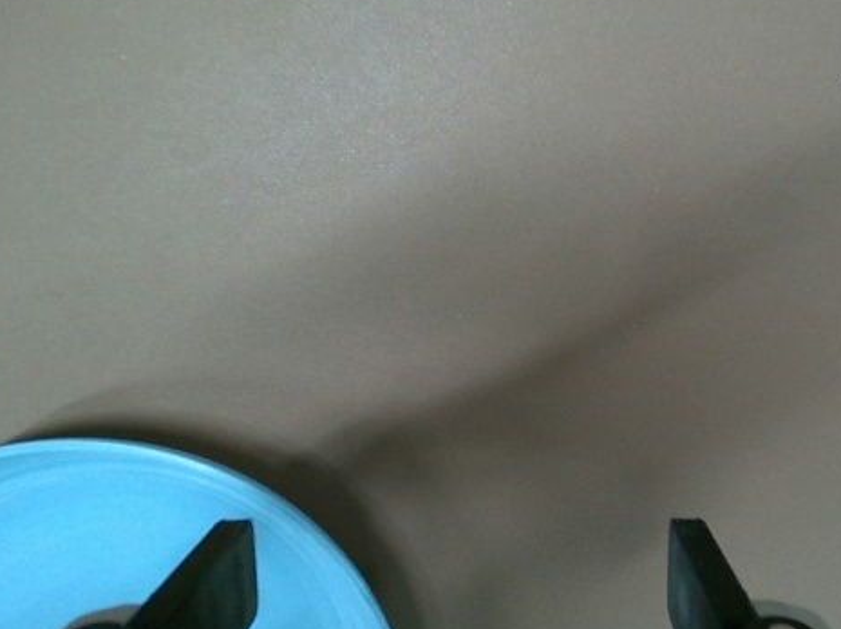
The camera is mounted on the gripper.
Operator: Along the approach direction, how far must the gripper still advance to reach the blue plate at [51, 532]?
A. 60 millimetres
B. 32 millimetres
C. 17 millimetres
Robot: A
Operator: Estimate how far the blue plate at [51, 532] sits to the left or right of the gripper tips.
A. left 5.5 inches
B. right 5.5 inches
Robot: A
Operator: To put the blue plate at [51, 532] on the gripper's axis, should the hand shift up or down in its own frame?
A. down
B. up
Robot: A
